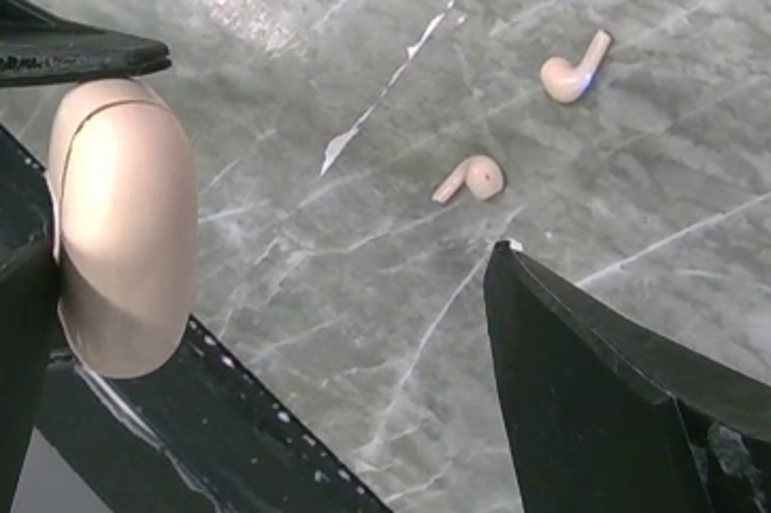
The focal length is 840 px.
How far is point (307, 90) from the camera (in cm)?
38.1
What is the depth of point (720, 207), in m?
0.32
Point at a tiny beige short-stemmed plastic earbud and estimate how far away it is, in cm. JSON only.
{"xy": [565, 81], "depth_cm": 32.5}
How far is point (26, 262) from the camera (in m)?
0.13
